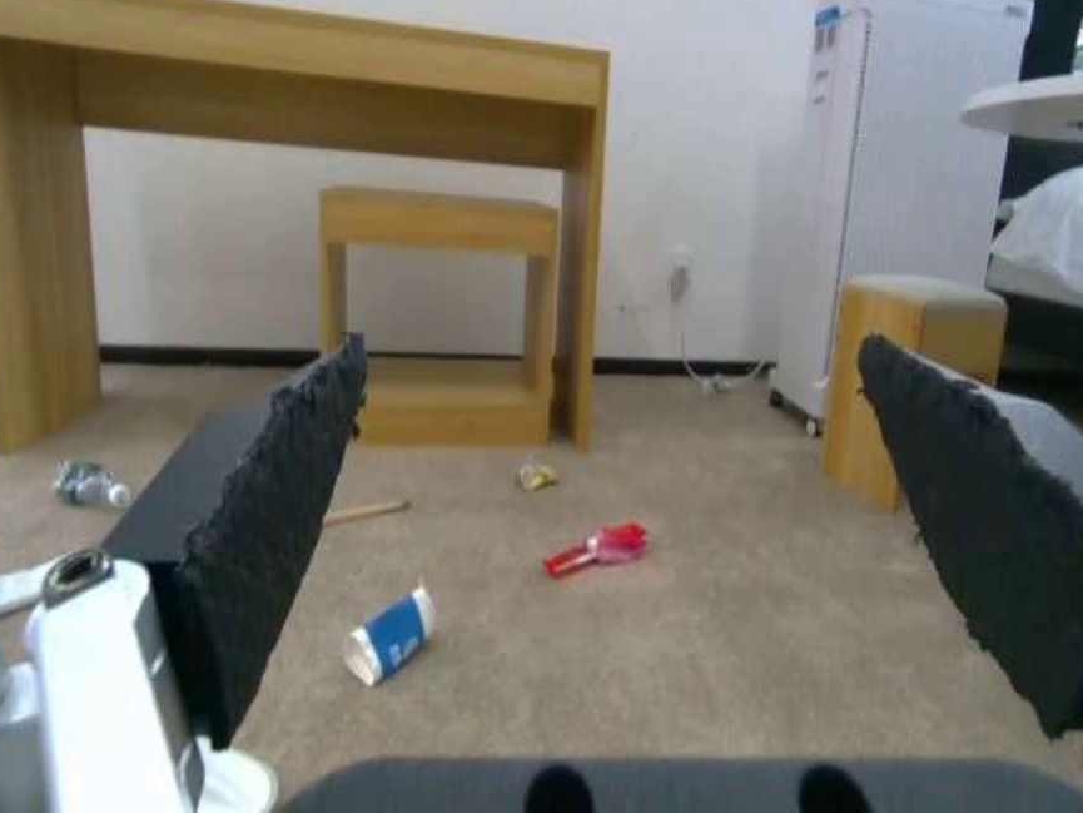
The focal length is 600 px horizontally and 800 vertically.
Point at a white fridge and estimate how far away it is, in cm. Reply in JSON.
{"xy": [898, 191], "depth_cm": 179.4}
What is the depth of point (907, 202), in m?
1.805
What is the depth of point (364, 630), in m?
0.856
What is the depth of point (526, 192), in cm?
216.9
